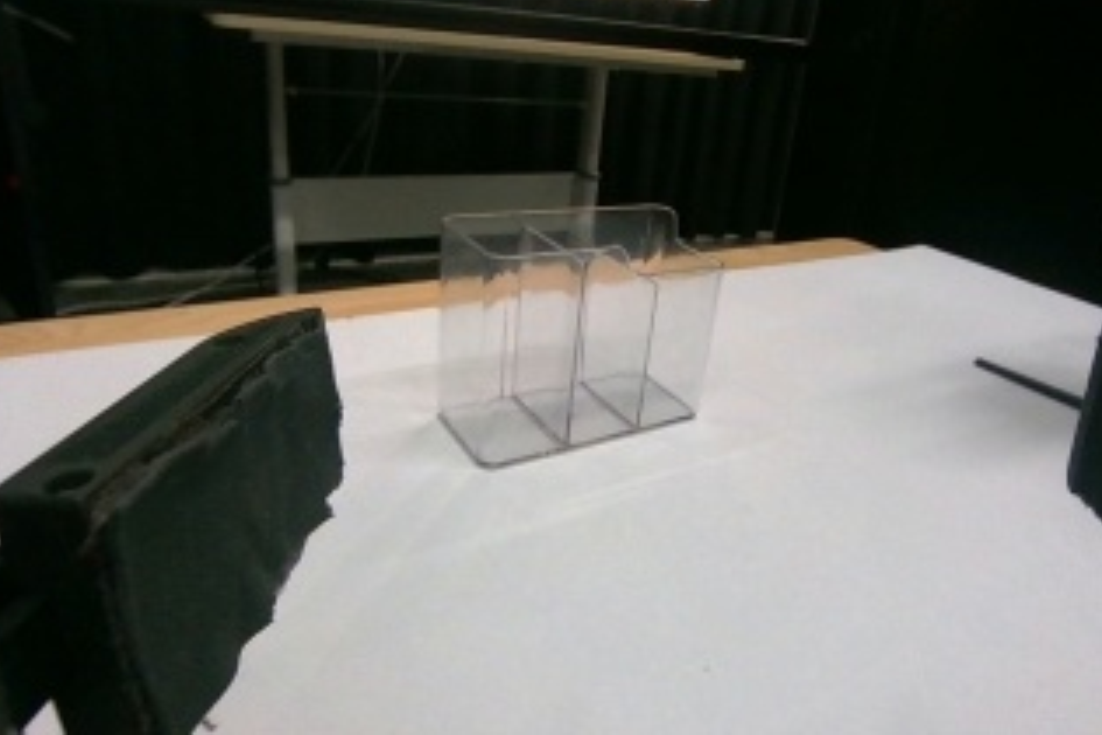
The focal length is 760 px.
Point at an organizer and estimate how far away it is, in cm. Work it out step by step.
Pixel: (575, 330)
Edges: (438, 342), (711, 328)
Span in pixels = √((711 - 438)² + (342 - 328)²) = 273 px
True span ≈ 13.4 cm
Depth = focal length · true span / span in pixels = 760 · 13.4 / 273 = 37.3 cm
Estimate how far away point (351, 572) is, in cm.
27.4
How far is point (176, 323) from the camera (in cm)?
48.9
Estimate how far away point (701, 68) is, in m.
1.55
